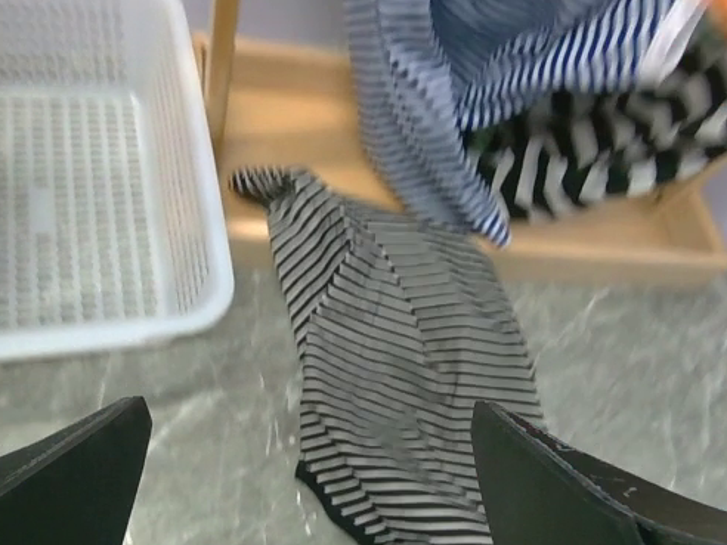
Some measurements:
Of the left or right border of the picture, which does the white basket @ column 46, row 220 sit nearer to? -> Left.
If the gripper must move toward the wooden post @ column 220, row 52, should it shift right or left in this view? -> Left.
If you covered the right half of this photo with your hand, would most of the white basket @ column 46, row 220 still be visible? -> Yes.
